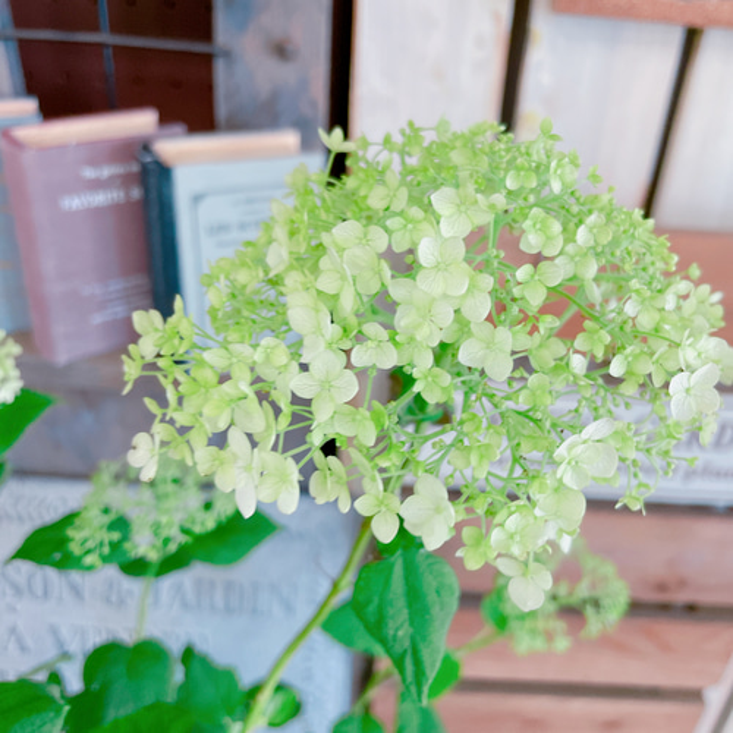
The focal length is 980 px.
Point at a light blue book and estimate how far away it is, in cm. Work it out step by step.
Location: (210, 203)
Opposite edges: (154, 299), (267, 131)
Size in the image = sqrt((267 - 154)**2 + (299 - 131)**2) = 202 px
Actual size ~ 9.1 cm
Depth = focal length * actual size / size in the image = 980 * 9.1 / 202 = 44.1 cm
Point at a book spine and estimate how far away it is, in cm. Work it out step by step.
Location: (160, 230)
Opposite edges: (147, 145), (167, 315)
Size in the image = sqrt((167 - 147)**2 + (315 - 145)**2) = 171 px
Actual size ~ 7.7 cm
Depth = focal length * actual size / size in the image = 980 * 7.7 / 171 = 44.1 cm
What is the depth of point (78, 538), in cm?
43.0
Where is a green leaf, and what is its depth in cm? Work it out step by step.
Location: (211, 546)
Opposite edges: (126, 573), (274, 524)
Size in the image = sqrt((274 - 126)**2 + (573 - 524)**2) = 156 px
Actual size ~ 7.4 cm
Depth = focal length * actual size / size in the image = 980 * 7.4 / 156 = 46.5 cm
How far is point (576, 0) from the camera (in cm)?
43.1
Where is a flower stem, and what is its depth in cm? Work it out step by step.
Location: (144, 604)
Opposite edges: (137, 641), (156, 565)
Size in the image = sqrt((156 - 137)**2 + (641 - 565)**2) = 78 px
Actual size ~ 3.8 cm
Depth = focal length * actual size / size in the image = 980 * 3.8 / 78 = 47.7 cm
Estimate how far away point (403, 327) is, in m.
0.312
